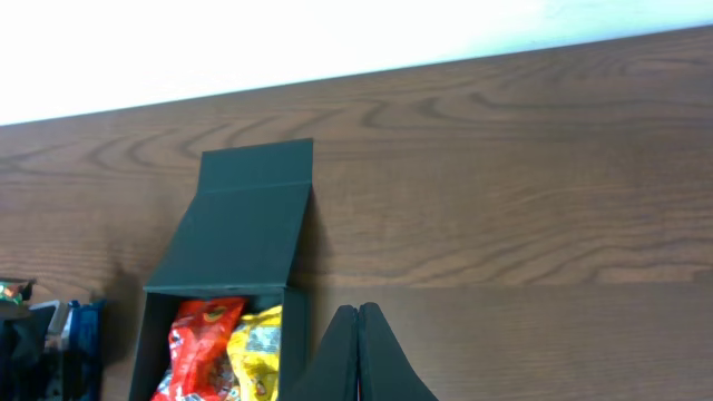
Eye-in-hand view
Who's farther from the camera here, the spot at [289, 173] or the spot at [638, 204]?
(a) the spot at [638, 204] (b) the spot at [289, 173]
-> b
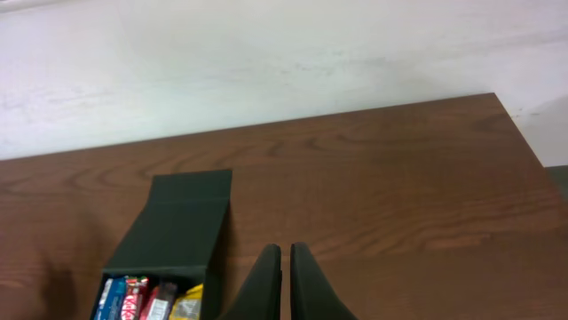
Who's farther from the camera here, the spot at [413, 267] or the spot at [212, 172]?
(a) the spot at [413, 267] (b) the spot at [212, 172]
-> b
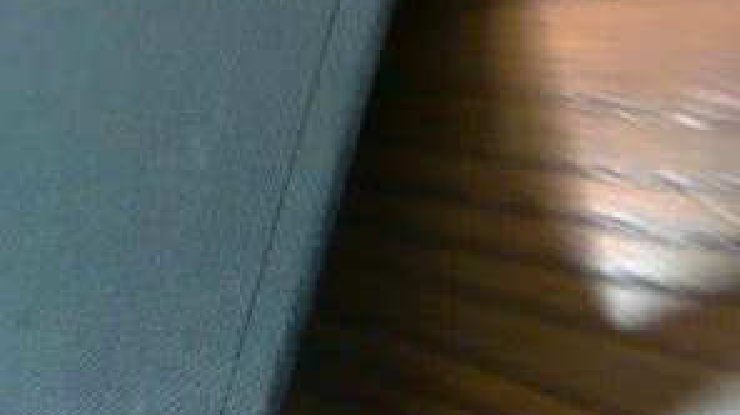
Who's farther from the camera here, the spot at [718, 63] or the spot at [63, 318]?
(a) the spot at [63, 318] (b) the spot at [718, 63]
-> a
